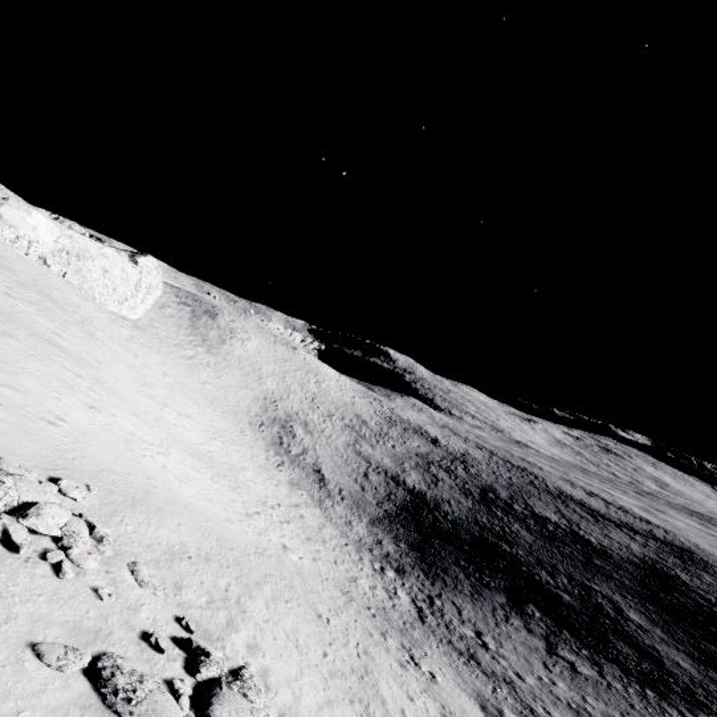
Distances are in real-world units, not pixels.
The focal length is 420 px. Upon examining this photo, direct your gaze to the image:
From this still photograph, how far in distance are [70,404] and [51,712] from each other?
15634 mm

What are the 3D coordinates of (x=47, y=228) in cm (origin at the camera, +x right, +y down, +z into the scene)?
(-2926, -1202, 3940)

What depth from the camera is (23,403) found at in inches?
632

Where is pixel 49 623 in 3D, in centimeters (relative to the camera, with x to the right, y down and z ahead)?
(-646, 556, 827)

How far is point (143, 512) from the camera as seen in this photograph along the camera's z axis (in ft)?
54.0

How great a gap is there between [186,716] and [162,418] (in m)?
24.8

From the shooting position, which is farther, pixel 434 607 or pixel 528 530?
pixel 528 530

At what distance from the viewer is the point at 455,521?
5236cm

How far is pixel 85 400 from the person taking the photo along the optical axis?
20.9m

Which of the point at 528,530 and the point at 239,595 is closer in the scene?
the point at 239,595

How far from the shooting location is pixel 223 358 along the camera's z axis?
6286 centimetres

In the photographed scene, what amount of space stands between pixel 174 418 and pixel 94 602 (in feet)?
82.2

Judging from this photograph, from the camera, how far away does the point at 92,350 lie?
1154 inches

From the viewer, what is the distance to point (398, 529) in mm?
46123

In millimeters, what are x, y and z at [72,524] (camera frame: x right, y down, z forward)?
(-8359, 4863, 11757)

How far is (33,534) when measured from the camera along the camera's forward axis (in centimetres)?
1046

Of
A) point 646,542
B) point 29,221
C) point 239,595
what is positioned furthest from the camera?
point 646,542

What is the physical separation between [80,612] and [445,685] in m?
18.4

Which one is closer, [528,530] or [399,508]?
[399,508]

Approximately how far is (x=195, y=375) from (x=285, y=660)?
43.0 meters

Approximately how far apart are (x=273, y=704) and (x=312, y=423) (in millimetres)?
52529

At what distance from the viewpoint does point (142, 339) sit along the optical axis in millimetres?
47337

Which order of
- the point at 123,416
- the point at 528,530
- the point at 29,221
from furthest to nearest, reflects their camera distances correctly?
the point at 528,530 → the point at 29,221 → the point at 123,416
